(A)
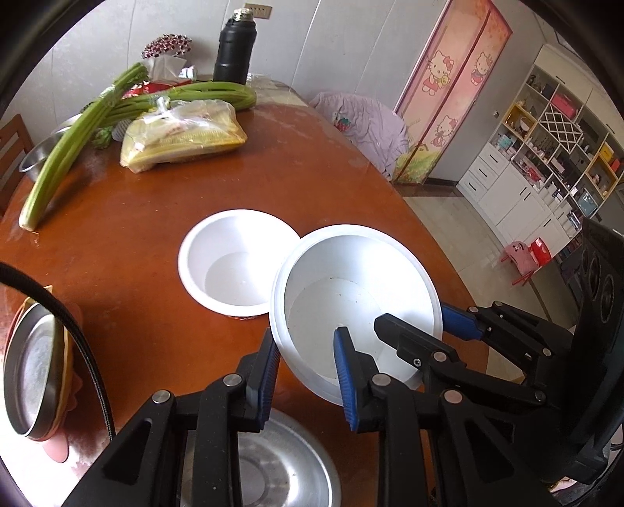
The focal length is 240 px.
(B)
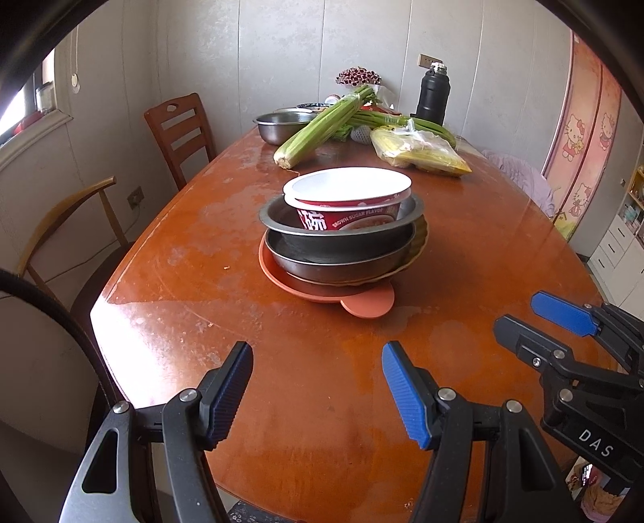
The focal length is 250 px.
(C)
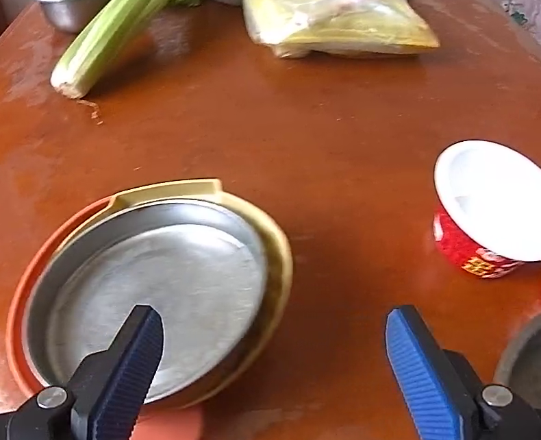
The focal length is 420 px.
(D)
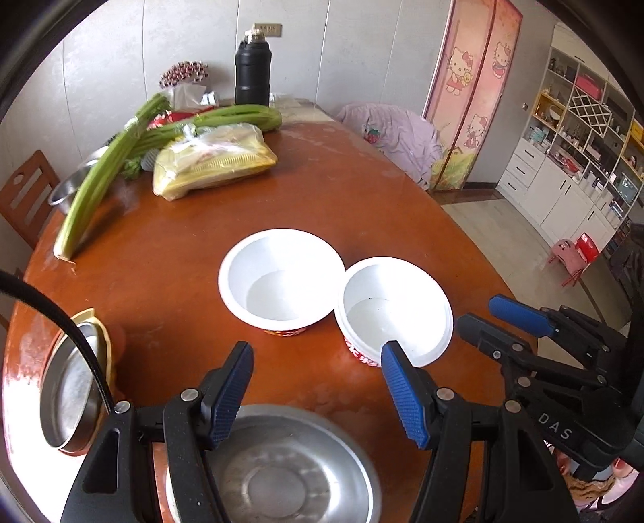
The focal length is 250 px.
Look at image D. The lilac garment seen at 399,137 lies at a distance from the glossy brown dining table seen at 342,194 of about 101.8 centimeters.
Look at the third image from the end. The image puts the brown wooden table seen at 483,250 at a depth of 29.4 centimeters.
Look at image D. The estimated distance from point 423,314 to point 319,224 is 18.4 centimeters.
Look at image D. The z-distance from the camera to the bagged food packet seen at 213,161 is 33.6 centimeters.
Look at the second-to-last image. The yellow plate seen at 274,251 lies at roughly 21.4 centimeters from the camera.
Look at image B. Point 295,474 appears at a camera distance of 12.6 centimeters.
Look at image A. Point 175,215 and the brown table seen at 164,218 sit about 1.5 centimeters from each other.
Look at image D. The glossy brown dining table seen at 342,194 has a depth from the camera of 38.9 centimeters.
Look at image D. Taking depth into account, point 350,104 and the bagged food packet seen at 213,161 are 100.7 centimeters apart.
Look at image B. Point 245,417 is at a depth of 15.1 centimeters.
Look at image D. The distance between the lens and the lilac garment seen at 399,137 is 110.2 centimeters.
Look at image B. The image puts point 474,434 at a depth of 6.0 centimeters.
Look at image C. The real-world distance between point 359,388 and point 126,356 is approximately 17.5 centimeters.
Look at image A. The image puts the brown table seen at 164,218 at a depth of 25.4 centimeters.
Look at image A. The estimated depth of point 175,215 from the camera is 26.2 centimeters.
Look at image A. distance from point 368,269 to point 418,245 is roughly 23.0 centimeters
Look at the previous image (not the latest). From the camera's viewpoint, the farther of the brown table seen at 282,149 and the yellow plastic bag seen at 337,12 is the yellow plastic bag.
